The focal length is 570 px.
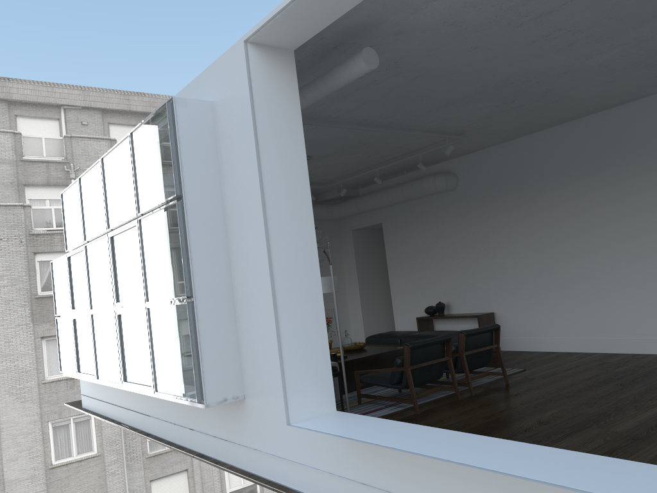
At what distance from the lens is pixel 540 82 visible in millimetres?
6047

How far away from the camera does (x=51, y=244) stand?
14120 millimetres

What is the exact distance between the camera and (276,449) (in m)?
4.08

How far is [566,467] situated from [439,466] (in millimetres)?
857

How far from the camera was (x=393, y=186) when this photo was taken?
10.3m

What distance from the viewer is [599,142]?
764 cm

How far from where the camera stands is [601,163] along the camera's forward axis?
7.63 m

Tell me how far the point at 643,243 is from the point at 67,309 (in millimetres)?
22412

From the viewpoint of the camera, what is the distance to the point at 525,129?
26.7ft

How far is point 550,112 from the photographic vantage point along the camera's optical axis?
7.31 m

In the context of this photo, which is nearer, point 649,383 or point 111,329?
point 649,383

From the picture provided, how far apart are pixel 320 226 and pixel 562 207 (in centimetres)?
515

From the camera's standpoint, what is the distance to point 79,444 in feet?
45.7

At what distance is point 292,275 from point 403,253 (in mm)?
7445

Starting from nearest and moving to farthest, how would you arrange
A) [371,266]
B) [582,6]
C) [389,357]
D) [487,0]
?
[487,0] → [582,6] → [389,357] → [371,266]

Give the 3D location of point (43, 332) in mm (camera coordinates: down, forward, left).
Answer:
(2072, 13767, 6885)

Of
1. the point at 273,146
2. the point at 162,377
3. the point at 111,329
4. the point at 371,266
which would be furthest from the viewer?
the point at 111,329

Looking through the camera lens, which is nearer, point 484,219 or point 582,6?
point 582,6

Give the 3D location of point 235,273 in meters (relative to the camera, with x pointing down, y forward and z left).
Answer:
(0.21, 4.42, 0.73)

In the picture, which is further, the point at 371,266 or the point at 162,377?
the point at 162,377

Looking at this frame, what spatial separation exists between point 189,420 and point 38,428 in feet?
33.5

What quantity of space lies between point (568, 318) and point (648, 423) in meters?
3.84

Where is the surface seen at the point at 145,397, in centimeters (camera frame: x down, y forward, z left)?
(165, 622, 200)
